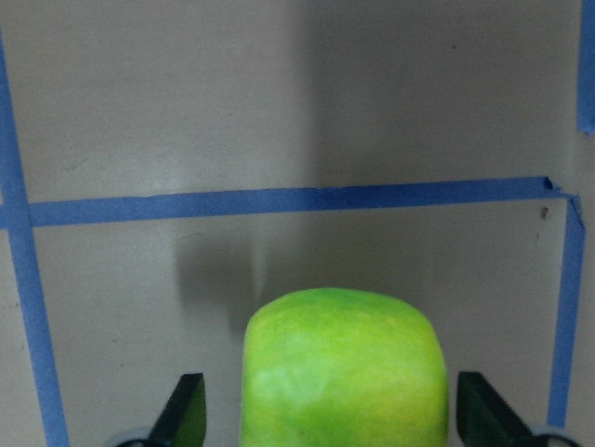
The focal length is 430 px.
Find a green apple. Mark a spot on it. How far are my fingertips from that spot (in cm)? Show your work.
Where the fingertips would meet: at (333, 379), depth ≈ 16.0 cm
Green apple: at (346, 370), depth ≈ 12.7 cm
Forward = object depth - fingertip depth = 12.7 - 16.0 = -3.3 cm
Right of the fingertips ≈ 0.1 cm
Down from the fingertips ≈ -1.5 cm
Distance = √(forward² + right² + down²) = √((-3.3)² + 0.1² + (-1.5)²) = 3.6 cm
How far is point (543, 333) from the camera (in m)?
0.20
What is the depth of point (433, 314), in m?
0.20
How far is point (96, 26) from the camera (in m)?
0.16
